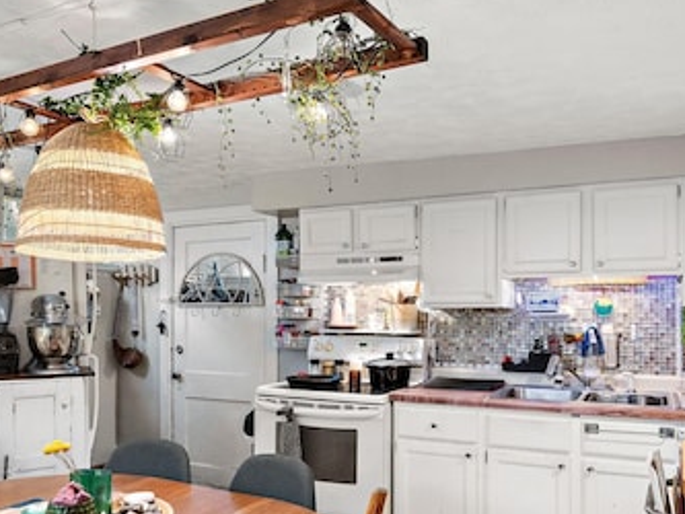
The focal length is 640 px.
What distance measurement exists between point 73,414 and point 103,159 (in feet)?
8.23

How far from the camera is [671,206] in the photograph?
10.5 ft

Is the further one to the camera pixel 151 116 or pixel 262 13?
pixel 151 116

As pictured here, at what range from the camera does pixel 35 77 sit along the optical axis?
2295 mm

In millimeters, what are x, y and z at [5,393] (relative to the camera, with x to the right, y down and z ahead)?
(-1850, 765, 3590)

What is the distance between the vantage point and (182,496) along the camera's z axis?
2.17m

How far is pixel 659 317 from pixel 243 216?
2951 millimetres

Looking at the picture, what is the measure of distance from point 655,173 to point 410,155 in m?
1.35

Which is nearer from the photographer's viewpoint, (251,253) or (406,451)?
(406,451)

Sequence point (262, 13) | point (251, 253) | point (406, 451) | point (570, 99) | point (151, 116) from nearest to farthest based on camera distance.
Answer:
1. point (262, 13)
2. point (151, 116)
3. point (570, 99)
4. point (406, 451)
5. point (251, 253)

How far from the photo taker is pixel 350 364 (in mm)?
4145

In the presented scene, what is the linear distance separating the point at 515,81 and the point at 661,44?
567 mm

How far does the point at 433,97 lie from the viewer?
2.87 metres

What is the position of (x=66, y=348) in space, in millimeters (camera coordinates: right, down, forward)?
(-1647, 562, 3915)

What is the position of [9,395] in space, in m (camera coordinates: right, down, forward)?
(-1.84, 0.78, 3.60)

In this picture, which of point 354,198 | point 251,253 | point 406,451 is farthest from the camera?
point 251,253

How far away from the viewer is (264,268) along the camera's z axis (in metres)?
4.80

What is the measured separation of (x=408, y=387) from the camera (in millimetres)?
3721

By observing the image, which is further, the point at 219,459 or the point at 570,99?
the point at 219,459

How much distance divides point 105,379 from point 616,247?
412 centimetres

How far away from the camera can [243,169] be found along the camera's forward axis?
14.3ft

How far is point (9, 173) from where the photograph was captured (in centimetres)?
282

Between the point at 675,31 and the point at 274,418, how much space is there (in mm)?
2730
